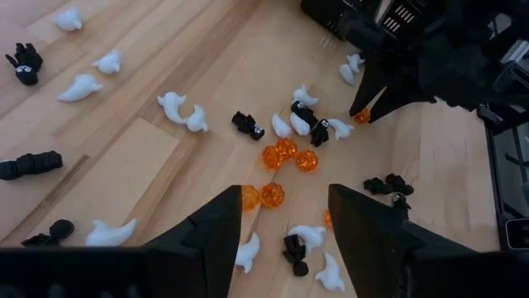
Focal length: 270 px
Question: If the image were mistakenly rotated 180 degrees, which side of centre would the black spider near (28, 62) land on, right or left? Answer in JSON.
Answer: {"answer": "right"}

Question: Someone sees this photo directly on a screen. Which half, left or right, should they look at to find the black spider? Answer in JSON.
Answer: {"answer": "left"}

